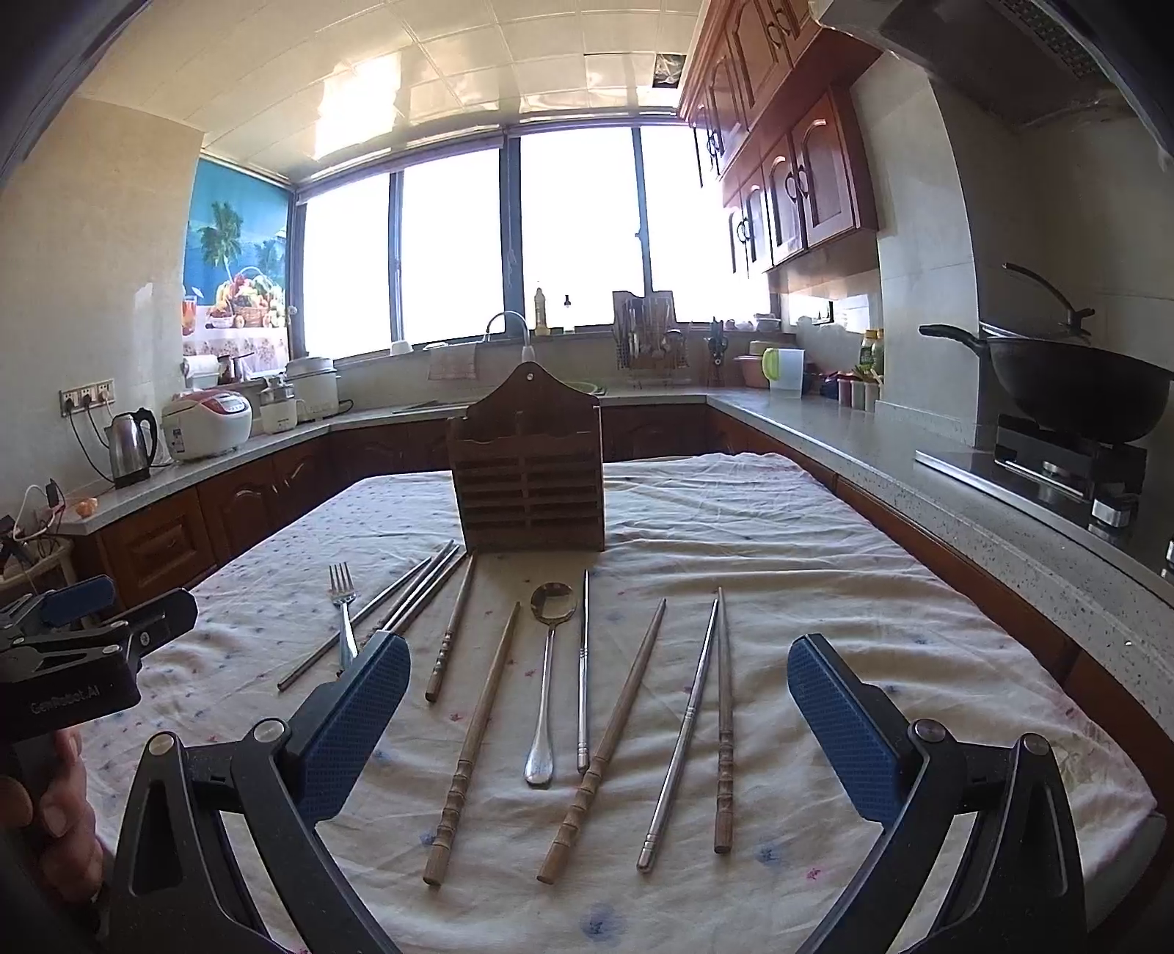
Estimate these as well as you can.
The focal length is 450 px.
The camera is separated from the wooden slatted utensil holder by 41.0 centimeters.
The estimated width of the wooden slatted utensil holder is 14.4 centimeters.
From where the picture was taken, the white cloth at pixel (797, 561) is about 37.7 centimeters away.
